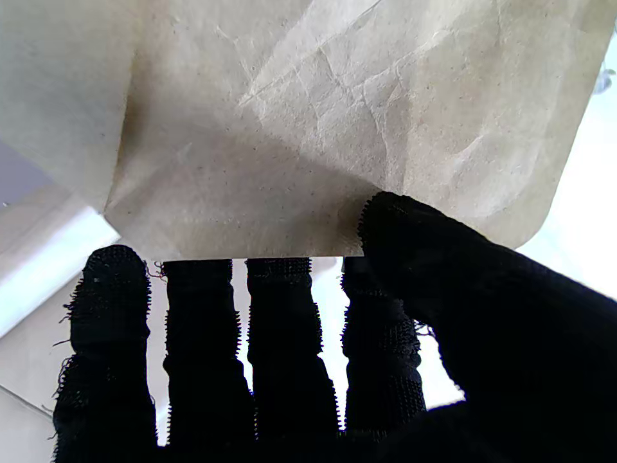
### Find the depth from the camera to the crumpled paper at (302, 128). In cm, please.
8.8 centimeters

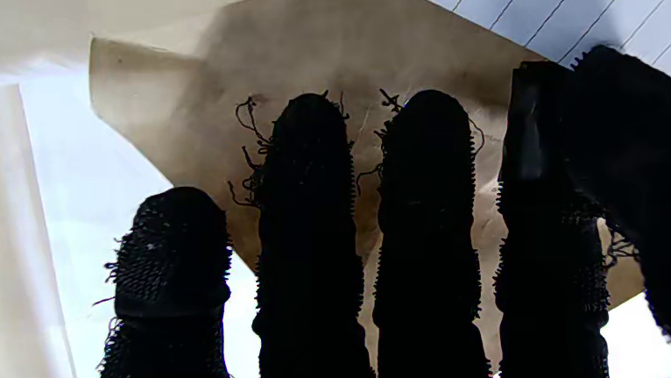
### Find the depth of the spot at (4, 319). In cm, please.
51.3 centimeters

